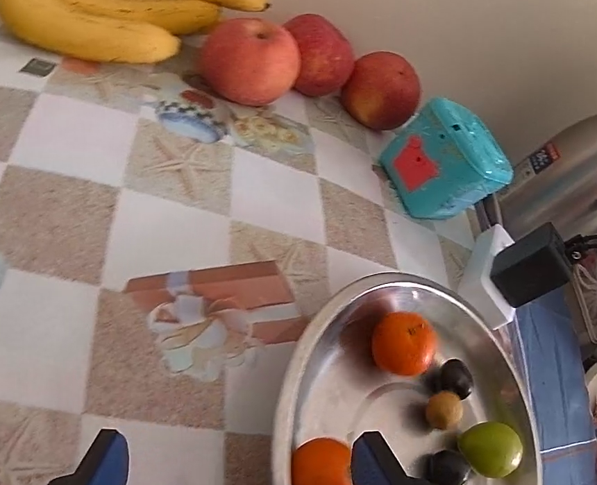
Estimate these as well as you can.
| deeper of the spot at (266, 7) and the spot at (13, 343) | The spot at (266, 7). |
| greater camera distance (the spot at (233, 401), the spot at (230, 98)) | The spot at (230, 98). |
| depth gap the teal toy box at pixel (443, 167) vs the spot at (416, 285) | 6cm. |
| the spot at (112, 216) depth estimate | 21cm. |
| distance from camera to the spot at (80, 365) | 16cm. |
